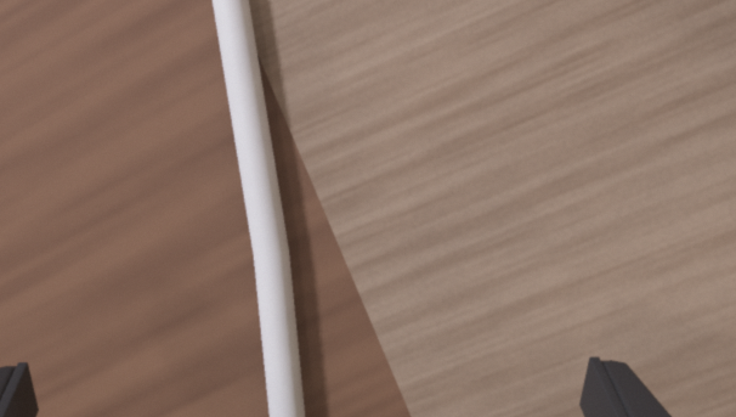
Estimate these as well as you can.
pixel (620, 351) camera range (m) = 0.150
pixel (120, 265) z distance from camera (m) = 0.156
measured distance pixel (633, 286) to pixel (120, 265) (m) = 0.098
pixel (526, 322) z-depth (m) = 0.150
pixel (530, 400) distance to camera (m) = 0.152
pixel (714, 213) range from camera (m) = 0.146
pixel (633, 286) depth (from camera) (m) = 0.149
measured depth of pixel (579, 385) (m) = 0.151
